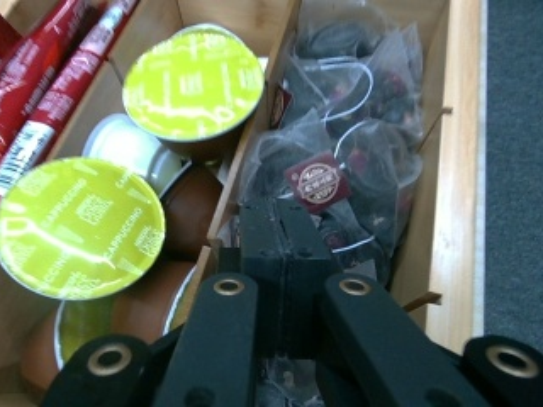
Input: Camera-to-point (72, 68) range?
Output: ~154 mm
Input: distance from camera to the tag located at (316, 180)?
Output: ~145 mm
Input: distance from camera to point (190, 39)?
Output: ~146 mm
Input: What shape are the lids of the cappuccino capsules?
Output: The lids are round.
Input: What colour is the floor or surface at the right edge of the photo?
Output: It is a dark blue-grey.
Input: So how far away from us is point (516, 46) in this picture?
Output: ~1123 mm
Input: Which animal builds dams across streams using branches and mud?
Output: Beavers build dams from branches and mud.
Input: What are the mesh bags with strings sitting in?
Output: They are sitting in a compartment of a wooden box.
